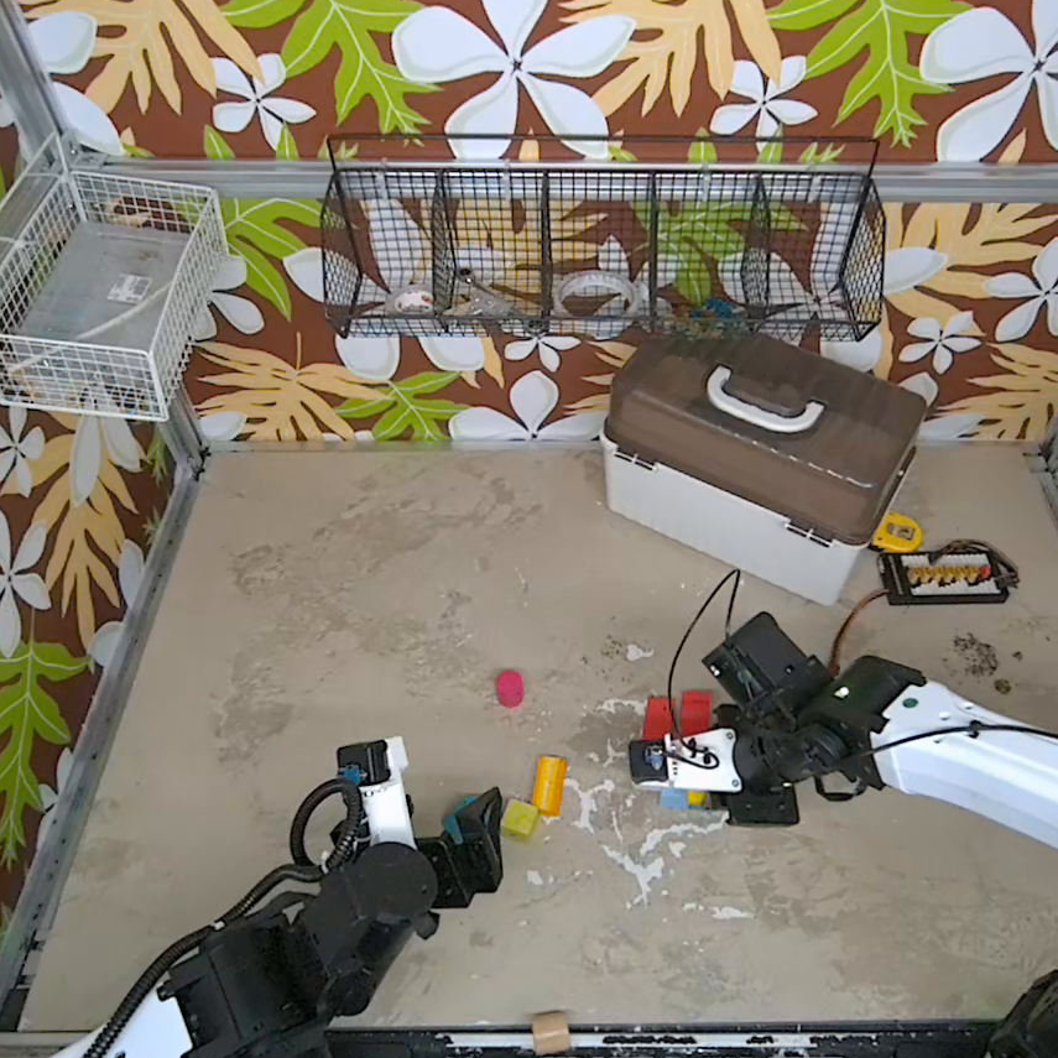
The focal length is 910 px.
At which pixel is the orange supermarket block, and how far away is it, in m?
(552, 774), 0.926 m
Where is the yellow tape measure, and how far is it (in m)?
(896, 533), 1.112 m
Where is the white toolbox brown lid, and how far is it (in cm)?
(761, 451), 95.9 cm
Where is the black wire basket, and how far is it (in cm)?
(444, 238), 99.0 cm
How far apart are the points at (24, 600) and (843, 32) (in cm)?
96.1
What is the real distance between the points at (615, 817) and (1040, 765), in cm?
47.2
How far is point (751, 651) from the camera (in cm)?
67.8
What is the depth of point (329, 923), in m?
0.564
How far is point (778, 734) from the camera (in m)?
0.696
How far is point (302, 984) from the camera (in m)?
0.598
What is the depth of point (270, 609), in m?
1.070
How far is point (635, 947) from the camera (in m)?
0.834
